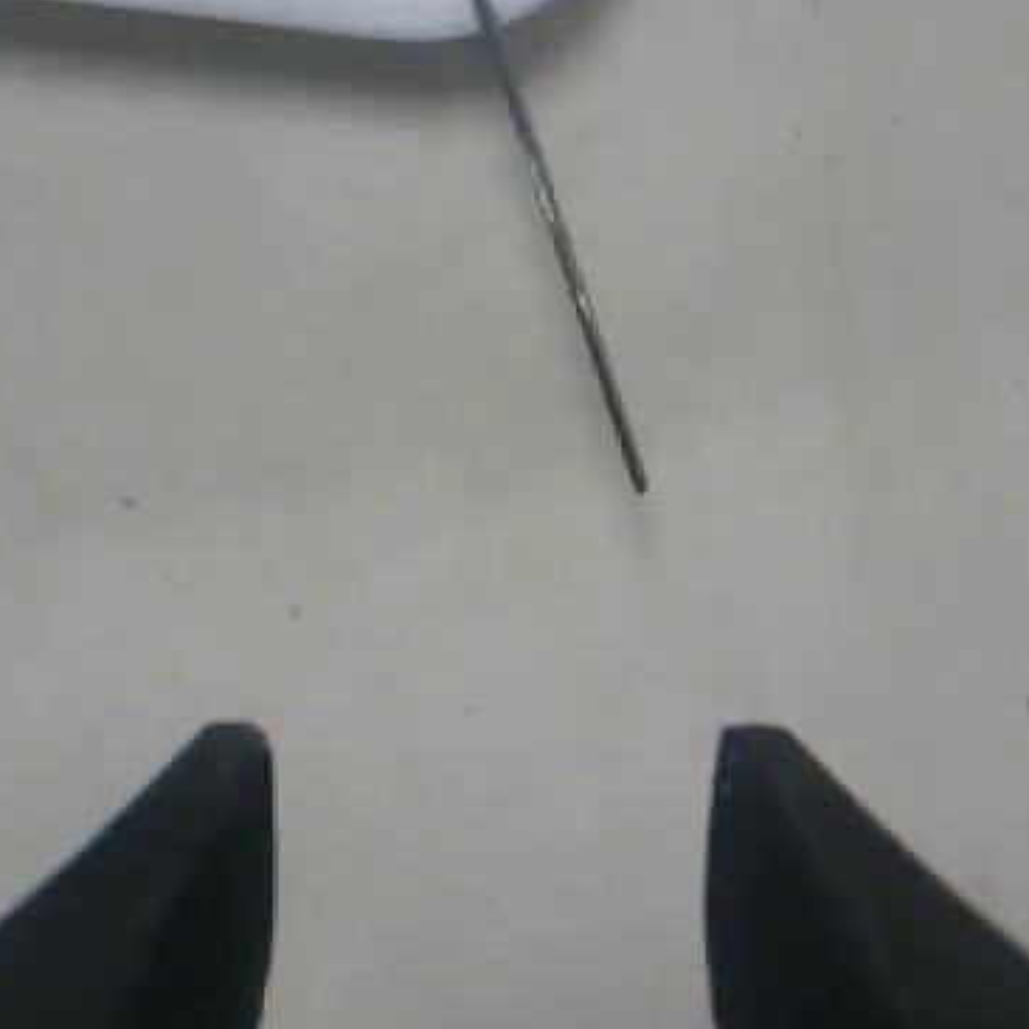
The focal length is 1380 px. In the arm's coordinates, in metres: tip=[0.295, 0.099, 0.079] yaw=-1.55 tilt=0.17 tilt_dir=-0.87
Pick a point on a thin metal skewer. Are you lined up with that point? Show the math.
Thin metal skewer: at (600, 352)
Going straight down, the gripper lands at: (409, 510)
Offset right in the picture ≈ 0.029 m
Offset up in the picture ≈ 0.024 m
Picture right, in the arm's axes = (cos(yaw), sin(yaw)) = (cos(-1.55), sin(-1.55)) = (0.021, -1.000)
Picture up, in the arm's axes = (-sin(yaw), cos(yaw)) = (1.000, 0.021)
Move = offset right × picture right + offset up × picture up = 0.029 × (0.021, -1.000) + 0.024 × (1.000, 0.021) = (0.025, -0.028) m
Goal = tip + move = (0.295, 0.099) + (0.025, -0.028) = (0.320, 0.071) m
Length of the move = √(0.025² + (-0.028)²) = 0.038 m
Lined up (within 0.02 m)? 0.038 ≥ 0.02, so no
